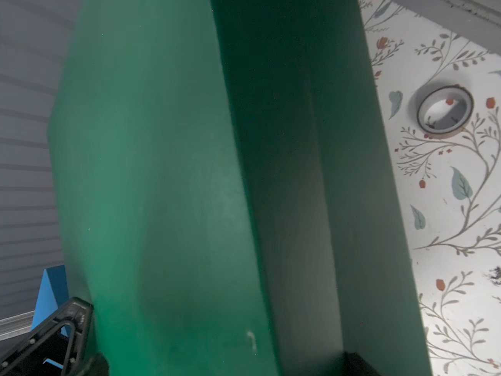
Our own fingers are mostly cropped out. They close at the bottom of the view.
In the plane normal to the approach direction, the tool must move to align with the box at (171,194) by 19 mm to the left and 56 mm up.
Centering the claw on the tape roll at (443,110) means moving it 222 mm to the right and 64 mm up.
The forward offset of the tape roll at (443,110) from the gripper's fingertips along the gripper's axis is 226 mm.
Along the tool axis, the box at (171,194) sits beyond the tool tip by 21 mm.
